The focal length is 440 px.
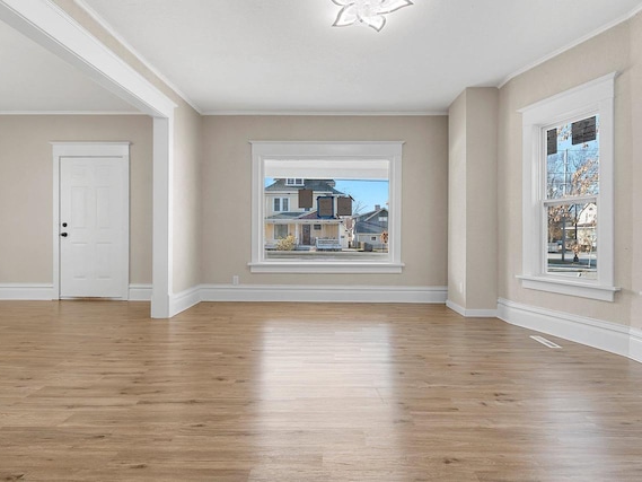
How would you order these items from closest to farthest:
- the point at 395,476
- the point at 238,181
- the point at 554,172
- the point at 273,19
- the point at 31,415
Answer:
the point at 395,476 → the point at 31,415 → the point at 273,19 → the point at 554,172 → the point at 238,181

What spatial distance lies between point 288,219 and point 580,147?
12.9 feet

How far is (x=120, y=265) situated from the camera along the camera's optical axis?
6584 mm

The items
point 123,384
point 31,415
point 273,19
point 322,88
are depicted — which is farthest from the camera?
point 322,88

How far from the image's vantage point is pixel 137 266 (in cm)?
656

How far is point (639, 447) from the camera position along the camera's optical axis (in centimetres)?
198

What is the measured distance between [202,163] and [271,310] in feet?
7.94

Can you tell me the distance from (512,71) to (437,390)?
365cm

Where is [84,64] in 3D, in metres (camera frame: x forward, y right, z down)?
(3.53, -1.87, -1.39)

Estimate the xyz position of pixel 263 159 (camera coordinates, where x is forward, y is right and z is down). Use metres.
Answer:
(6.44, -0.84, -1.19)

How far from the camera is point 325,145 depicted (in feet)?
20.8

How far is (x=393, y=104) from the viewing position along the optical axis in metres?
5.85

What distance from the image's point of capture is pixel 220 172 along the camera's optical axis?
641cm

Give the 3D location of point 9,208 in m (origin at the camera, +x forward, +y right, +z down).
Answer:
(6.63, -4.59, -0.48)

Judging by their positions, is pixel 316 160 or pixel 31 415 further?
pixel 316 160

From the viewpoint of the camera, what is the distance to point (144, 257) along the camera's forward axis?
6.54m

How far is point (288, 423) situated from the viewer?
7.49ft

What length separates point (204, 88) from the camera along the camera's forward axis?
17.5 feet

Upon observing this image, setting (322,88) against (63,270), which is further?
(63,270)

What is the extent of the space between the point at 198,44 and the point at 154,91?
39.2 inches

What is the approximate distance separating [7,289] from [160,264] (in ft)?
10.1

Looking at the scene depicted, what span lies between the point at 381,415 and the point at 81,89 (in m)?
5.32

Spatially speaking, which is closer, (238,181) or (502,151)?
(502,151)
